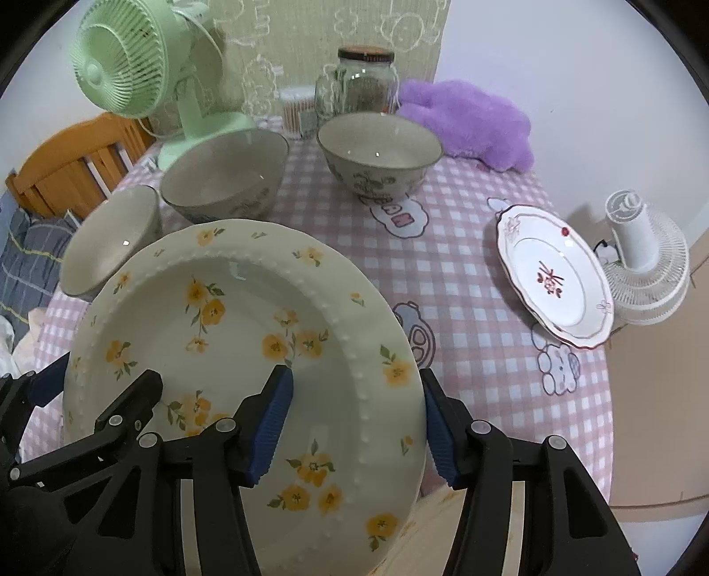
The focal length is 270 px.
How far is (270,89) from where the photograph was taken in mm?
344

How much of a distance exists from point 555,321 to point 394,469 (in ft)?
0.777

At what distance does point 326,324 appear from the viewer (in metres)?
0.113

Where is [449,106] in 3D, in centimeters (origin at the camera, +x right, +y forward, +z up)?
(13.8, 29.3, 27.8)

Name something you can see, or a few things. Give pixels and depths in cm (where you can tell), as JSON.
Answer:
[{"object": "white fan", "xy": [647, 262]}, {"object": "purple plush", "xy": [470, 120], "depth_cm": 29.0}, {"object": "glass jar", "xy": [357, 84]}]

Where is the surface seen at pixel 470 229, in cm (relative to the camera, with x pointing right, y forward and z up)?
(12.9, 27.1, 8.1)

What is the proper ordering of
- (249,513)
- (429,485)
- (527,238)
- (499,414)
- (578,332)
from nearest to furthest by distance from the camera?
(249,513) < (429,485) < (499,414) < (578,332) < (527,238)

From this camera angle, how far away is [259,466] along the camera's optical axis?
0.066 metres

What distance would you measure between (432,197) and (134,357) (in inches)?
12.59

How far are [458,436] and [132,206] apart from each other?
308mm

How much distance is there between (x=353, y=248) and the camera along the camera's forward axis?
247mm

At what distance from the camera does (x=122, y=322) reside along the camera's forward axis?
118 mm

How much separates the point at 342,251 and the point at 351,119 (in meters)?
0.158

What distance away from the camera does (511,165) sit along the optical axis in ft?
1.063

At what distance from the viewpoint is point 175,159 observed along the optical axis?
0.977ft

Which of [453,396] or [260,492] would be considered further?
[453,396]

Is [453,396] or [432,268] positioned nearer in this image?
[453,396]

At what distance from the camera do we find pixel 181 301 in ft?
0.440
